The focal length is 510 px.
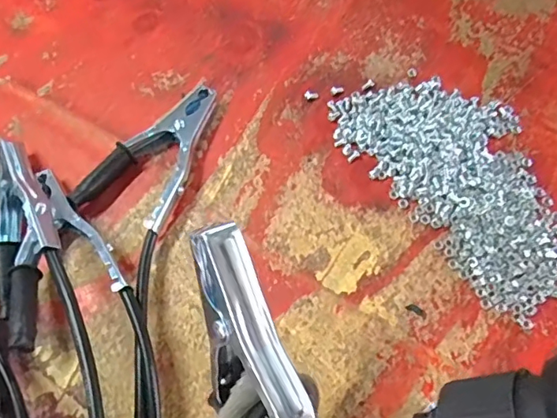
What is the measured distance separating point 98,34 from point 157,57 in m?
0.07

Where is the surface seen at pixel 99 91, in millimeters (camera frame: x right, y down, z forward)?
(-166, -109, 473)

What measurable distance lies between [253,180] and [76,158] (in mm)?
159

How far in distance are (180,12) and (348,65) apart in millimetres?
175

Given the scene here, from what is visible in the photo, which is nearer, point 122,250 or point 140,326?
point 140,326

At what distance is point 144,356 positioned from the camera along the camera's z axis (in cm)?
34.9

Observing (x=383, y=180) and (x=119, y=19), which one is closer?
(x=383, y=180)

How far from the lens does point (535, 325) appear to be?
0.38 meters

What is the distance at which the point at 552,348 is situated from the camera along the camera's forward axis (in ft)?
1.22

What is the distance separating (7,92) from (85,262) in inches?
7.58

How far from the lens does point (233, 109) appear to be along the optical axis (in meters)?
0.46

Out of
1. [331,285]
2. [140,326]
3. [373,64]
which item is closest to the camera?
[140,326]

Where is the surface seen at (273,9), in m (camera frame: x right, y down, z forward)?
(-0.005, -0.196, 0.500)

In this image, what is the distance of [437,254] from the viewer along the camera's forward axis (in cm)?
39.8

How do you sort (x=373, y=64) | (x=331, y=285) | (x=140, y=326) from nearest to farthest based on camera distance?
(x=140, y=326) < (x=331, y=285) < (x=373, y=64)

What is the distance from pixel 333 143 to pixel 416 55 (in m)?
0.12

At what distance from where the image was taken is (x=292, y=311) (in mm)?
389

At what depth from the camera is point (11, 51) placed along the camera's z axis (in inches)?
19.48

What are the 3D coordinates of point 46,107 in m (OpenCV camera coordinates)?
(-0.212, -0.093, 0.468)

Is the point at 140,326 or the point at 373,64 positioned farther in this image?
the point at 373,64

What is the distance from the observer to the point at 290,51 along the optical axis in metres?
0.48

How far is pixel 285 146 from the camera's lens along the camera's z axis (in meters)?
0.44

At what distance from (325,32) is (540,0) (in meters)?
0.21
